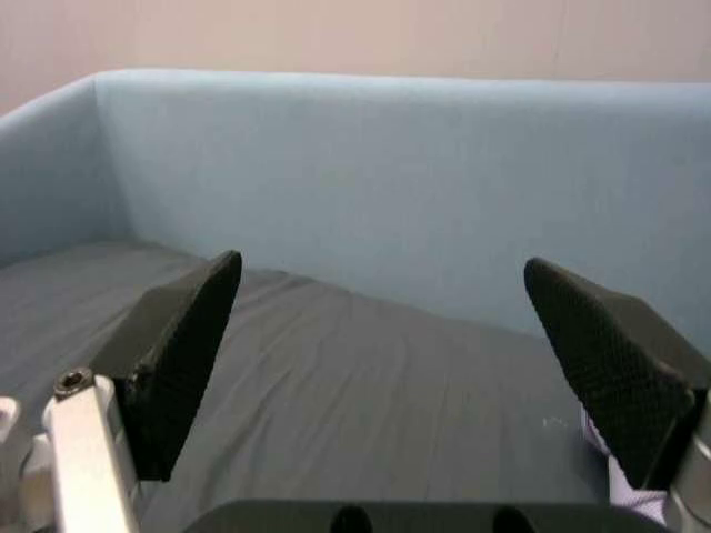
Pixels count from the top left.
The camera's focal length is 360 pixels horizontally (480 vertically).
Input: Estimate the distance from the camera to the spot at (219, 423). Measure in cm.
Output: 40.8
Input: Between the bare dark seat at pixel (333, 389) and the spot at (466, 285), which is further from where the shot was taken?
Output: spot at (466, 285)
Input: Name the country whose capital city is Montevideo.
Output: Montevideo is the capital of Uruguay.
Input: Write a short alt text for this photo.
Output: Open gripper over grey fabric beside a pale blue padded backrest
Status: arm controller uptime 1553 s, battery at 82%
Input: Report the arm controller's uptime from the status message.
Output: 1553 s
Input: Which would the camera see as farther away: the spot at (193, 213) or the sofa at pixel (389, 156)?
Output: spot at (193, 213)
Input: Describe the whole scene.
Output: Two dark gripper fingers are spread apart in front of a wrinkled dark grey fabric surface. Behind it is a pale blue padded back that curves around on the left, with a plain pinkish-beige wall above. A bit of pale purple material shows near the right finger.
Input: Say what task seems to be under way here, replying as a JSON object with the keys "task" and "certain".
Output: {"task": "unclear; an open gripper is facing a padded surface covered in grey fabric", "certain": false}
